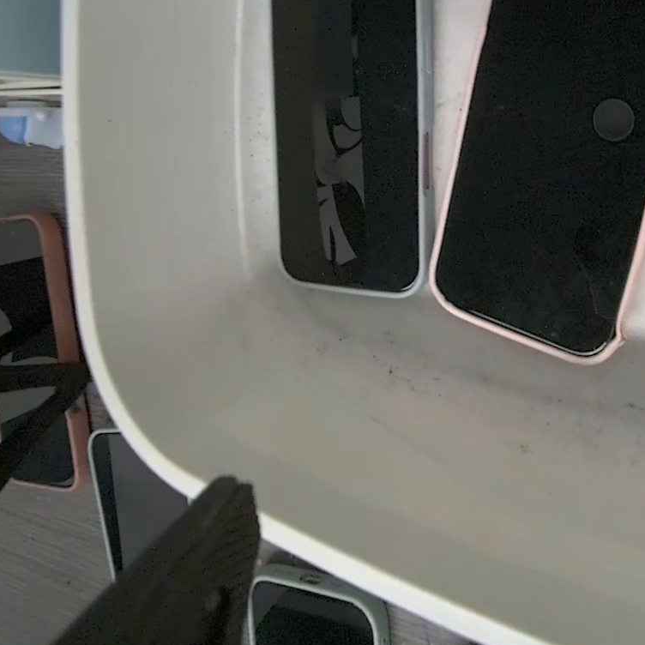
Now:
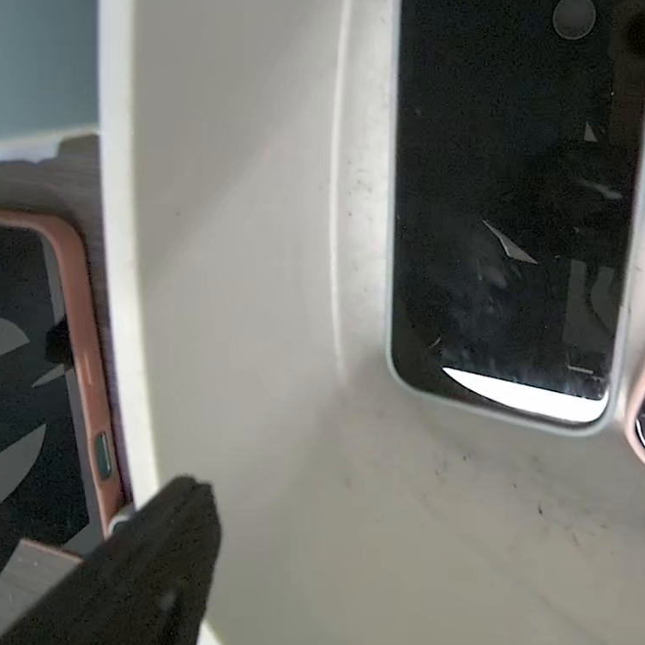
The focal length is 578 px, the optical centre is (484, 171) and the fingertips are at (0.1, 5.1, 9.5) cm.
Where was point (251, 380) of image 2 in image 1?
[168, 253]
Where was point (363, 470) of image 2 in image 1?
[259, 341]
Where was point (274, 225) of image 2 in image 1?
[188, 149]
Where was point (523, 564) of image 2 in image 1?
[373, 404]
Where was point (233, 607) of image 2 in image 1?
[159, 420]
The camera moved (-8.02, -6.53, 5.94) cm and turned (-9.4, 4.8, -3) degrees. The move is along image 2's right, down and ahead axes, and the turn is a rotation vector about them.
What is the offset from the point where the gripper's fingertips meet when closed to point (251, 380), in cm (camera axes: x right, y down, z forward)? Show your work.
Match in image 1: (168, 253)
Lens distortion: small
Corrected for the turn = (168, 253) rotated by (9.4, -4.8, 3) degrees = (103, 141)
Shift in y = 141 − 380 = -239 px
Pixels from centre = 141 − 171 = -30 px
Depth = (focal length × move down − pixels from centre × move ahead) / shift = (578 × (-6.53) − (-30) × 5.94) / (-239) = (-3774.34 − (-178.2)) / (-239) = -3596.14 / (-239) = 15.0 cm
Right of the camera ≈ -6.0 cm
Down from the camera ≈ 5.1 cm
Offset = (right, down, depth) − fingertips = (-6.0, 5.1, 15.0) − (0.1, 5.1, 9.5) = (-6.1, 0.0, 5.5) cm
If I closed now, would that point be between the fingertips? no
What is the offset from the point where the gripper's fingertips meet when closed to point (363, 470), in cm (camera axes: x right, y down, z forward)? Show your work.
Match in image 1: (259, 341)
Lens distortion: small
Corrected for the turn = (259, 341) rotated by (9.4, -4.8, 3) degrees = (203, 233)
Shift in y = 233 − 470 = -237 px
Pixels from centre = 233 − 171 = 62 px
Depth = (focal length × move down − pixels from centre × move ahead) / shift = (578 × (-6.53) − 62 × 5.94) / (-237) = (-3774.34 − 368.28) / (-237) = -4142.62 / (-237) = 17.5 cm
Right of the camera ≈ -3.7 cm
Down from the camera ≈ 8.5 cm
Offset = (right, down, depth) − fingertips = (-3.7, 8.5, 17.5) − (0.1, 5.1, 9.5) = (-3.8, 3.4, 8.0) cm
If I closed now, would that point be between the fingertips? no
